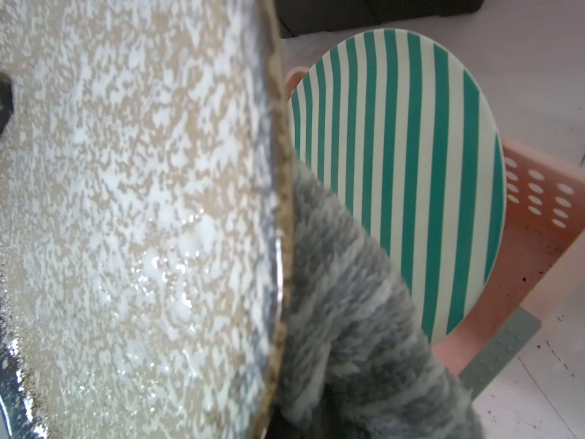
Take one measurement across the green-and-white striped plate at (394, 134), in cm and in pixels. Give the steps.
True span ≈ 20.3 cm
Opposite edges: (335, 47), (492, 265)
Apparent span = √((492 − 335)² + (265 − 47)²) = 269 px
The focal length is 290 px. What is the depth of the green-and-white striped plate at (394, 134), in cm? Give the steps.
Distance from the camera = focal length × true span / apparent span = 290 × 20.3 / 269 = 21.9 cm
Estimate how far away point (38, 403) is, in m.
0.17
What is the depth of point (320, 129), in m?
0.28
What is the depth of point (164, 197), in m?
0.09
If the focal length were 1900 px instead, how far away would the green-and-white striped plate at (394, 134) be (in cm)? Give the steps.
Distance from the camera = focal length × true span / apparent span = 1900 × 20.3 / 269 = 143.4 cm
